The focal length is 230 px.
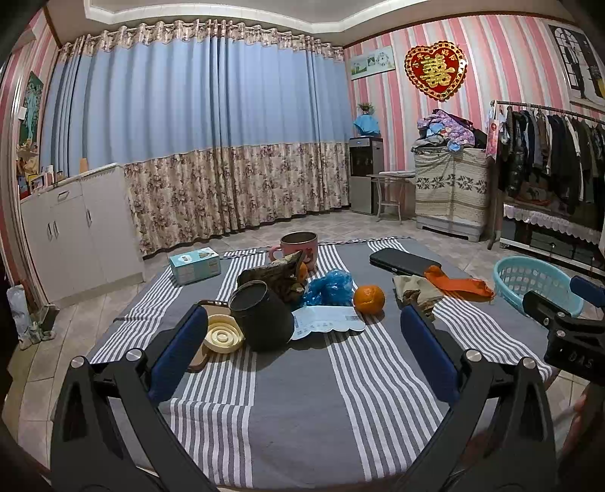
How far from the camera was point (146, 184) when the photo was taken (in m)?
1.83

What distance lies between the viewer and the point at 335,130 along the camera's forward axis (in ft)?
9.56

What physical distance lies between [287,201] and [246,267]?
2356 millimetres

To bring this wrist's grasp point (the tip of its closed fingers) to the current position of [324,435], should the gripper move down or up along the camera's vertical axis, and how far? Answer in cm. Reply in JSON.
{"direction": "down", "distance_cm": 13.5}

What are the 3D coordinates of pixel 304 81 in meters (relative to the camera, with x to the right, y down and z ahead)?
(0.032, -2.045, 2.492)

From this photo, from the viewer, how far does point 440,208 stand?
195.7 cm

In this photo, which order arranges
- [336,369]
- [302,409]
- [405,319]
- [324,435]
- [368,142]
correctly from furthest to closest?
[368,142] → [336,369] → [302,409] → [324,435] → [405,319]

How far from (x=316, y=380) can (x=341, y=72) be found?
146.05 inches

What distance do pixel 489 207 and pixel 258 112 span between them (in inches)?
102.73

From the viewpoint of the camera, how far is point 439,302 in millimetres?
331

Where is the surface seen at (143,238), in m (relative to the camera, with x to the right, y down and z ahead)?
(-1.525, -0.026, 1.881)

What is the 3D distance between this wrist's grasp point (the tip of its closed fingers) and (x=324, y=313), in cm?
19.3

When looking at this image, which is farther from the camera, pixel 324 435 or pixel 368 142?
pixel 368 142

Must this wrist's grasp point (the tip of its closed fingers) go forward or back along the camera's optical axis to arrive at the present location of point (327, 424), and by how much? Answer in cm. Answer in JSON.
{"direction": "forward", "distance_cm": 3.3}

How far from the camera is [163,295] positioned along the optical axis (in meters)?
0.40

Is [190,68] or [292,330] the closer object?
[292,330]

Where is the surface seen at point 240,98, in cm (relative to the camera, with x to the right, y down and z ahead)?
(-67.3, -155.2, 214.2)

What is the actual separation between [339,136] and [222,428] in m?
3.30

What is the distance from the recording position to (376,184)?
9.089ft

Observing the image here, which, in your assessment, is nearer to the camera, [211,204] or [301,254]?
[301,254]

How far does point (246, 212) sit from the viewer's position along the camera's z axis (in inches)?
100.54

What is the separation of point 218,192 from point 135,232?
951 mm

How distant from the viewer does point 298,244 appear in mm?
457

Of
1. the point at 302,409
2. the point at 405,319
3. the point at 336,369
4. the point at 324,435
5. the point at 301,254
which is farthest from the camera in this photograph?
the point at 301,254

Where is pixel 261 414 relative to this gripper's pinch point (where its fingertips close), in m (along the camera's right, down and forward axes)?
(-0.038, 0.126, 0.040)

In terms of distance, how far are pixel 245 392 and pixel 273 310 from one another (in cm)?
10.3

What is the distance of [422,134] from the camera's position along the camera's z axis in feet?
6.59
